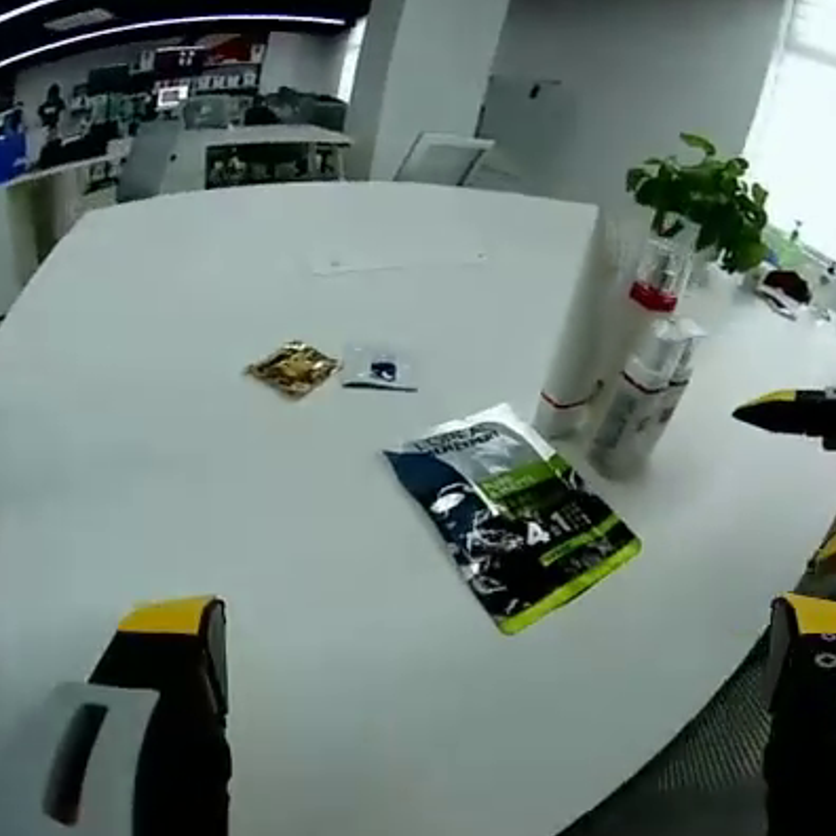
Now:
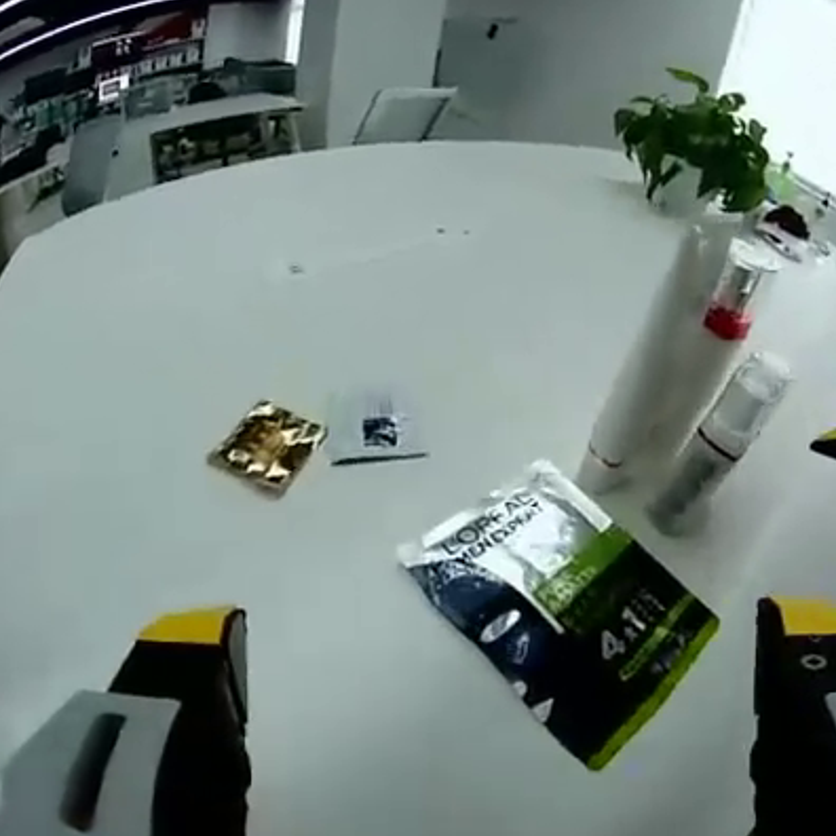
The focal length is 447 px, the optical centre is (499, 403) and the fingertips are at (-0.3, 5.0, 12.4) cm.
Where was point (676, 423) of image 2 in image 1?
[612, 376]
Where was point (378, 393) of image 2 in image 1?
[388, 348]
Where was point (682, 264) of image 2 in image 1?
[596, 238]
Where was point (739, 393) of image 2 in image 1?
[653, 340]
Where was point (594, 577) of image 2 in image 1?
[532, 484]
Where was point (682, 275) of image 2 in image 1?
[597, 245]
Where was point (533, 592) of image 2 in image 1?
[479, 484]
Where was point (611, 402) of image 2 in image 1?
[557, 352]
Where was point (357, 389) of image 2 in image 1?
[372, 343]
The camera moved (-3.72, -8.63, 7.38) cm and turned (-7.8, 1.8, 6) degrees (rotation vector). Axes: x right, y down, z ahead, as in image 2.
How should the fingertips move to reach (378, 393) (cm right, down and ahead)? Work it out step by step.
Same point in image 1: (388, 348)
Lens distortion: small
Without the rotation = (388, 348) rotated by (7.8, -1.8, -6) degrees = (361, 297)
Shift in y = 297 - 393 = -96 px
Pixels from centre = 297 - 403 = -106 px
Depth = (focal length · move down - pixels from centre · move ahead) / shift = (447 · (-8.63) - (-106) · 7.38) / (-96) = (-3857.61 - (-782.28)) / (-96) = -3075.33 / (-96) = 32.0 cm
Right of the camera ≈ -8.9 cm
Down from the camera ≈ -0.7 cm
Offset = (right, down, depth) - fingertips = (-8.9, -0.7, 32.0) - (-0.3, 5.0, 12.4) = (-8.6, -5.7, 19.6) cm
Would the fingertips close on that exact spot? no
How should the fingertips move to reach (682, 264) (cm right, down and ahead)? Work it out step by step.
Same point in image 1: (596, 238)
Lens distortion: too large to triangulate
Depth by eye ≈ 17.3 cm
Right of the camera ≈ 7.8 cm
Down from the camera ≈ -5.9 cm
Offset = (right, down, depth) - fingertips = (7.8, -5.9, 17.3) - (-0.3, 5.0, 12.4) = (8.1, -10.9, 4.9) cm
Would the fingertips close on that exact spot? no
